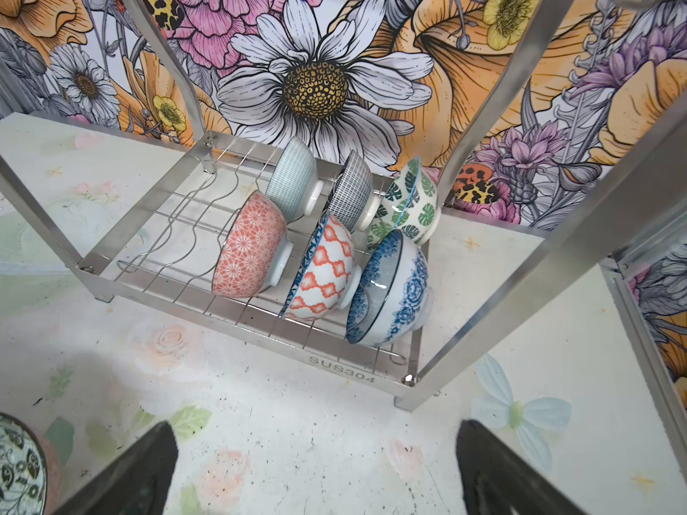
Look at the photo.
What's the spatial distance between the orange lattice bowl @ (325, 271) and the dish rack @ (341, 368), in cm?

Straight line: 9 cm.

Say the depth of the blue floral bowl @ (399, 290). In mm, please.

I'd estimate 245 mm.

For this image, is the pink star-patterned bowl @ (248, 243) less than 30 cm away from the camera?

Yes.

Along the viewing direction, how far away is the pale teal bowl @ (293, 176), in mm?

345 mm from the camera.

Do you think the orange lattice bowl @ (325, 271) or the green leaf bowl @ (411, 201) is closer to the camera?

The orange lattice bowl is closer to the camera.

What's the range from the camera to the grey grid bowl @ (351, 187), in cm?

Somewhere near 34 cm.

